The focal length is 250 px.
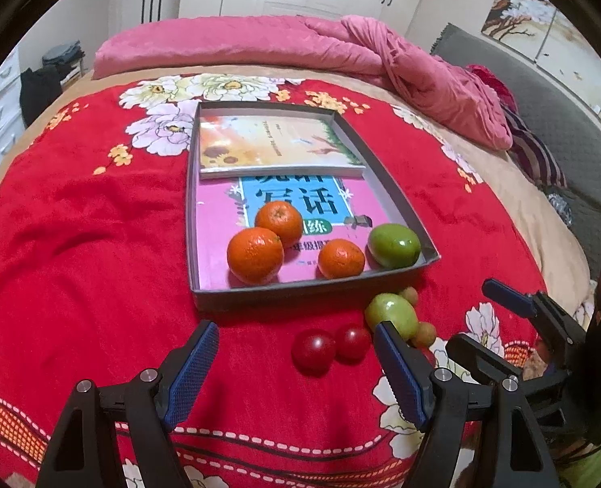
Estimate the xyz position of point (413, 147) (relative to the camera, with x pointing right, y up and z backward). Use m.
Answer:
(0.209, 0.182, -0.405)

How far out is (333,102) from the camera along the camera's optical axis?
0.430m

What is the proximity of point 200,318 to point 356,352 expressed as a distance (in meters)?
0.119

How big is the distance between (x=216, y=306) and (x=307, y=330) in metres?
0.069

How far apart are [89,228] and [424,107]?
2.682 feet

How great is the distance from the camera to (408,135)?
1.407 feet

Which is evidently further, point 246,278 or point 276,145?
point 276,145

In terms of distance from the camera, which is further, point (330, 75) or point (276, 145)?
point (330, 75)

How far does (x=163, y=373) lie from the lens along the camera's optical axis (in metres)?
0.071

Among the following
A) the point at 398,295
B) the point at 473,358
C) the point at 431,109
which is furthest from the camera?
the point at 431,109

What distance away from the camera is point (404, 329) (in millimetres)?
182

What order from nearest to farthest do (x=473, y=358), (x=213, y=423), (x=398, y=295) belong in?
1. (x=473, y=358)
2. (x=213, y=423)
3. (x=398, y=295)

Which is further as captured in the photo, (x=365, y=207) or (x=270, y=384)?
(x=365, y=207)

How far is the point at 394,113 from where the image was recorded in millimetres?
483

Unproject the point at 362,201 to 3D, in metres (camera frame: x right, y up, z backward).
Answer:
(0.073, 0.051, -0.288)

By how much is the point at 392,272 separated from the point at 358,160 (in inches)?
7.23

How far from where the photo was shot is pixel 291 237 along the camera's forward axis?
0.199 metres

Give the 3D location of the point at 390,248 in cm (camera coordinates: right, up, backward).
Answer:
(7.9, -0.3, -20.9)

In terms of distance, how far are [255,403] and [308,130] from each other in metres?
0.348

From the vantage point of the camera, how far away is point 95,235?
0.186m

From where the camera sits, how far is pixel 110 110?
0.287 metres

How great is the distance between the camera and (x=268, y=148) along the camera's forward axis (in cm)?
29.3

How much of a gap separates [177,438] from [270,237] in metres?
0.157
